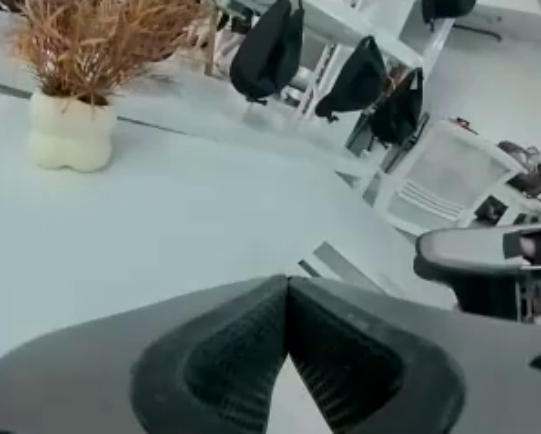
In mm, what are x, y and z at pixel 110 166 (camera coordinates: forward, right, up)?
(302, -193, 53)

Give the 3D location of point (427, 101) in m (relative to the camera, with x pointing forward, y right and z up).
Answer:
(3.852, 2.606, 1.801)

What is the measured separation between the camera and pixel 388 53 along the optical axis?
70.0 cm

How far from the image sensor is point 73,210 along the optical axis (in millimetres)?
231

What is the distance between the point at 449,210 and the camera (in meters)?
1.097

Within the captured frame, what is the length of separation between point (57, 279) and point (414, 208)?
1199 mm

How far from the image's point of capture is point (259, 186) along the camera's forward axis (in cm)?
42.3

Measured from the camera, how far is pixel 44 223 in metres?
0.204

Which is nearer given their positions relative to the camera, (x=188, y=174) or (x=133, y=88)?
(x=188, y=174)

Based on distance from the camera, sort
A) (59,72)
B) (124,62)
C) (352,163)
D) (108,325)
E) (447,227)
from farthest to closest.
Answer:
(447,227) → (352,163) → (124,62) → (59,72) → (108,325)

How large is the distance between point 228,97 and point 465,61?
173.20 inches

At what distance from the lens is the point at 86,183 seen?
26.5cm

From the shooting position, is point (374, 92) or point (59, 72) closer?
point (59, 72)

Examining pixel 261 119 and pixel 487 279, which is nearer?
pixel 487 279

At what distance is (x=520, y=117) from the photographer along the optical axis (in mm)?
2810

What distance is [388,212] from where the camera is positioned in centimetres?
111.9

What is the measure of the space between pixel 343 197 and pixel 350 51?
103.4cm

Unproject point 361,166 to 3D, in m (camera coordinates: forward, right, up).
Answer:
(0.958, 0.332, 0.174)

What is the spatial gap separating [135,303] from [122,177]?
16.5cm

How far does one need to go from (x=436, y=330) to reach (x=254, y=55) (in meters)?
0.569

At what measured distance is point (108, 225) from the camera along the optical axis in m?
0.240

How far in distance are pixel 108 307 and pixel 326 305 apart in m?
0.163

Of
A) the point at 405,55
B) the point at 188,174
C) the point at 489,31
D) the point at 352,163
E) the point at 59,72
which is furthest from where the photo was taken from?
the point at 489,31
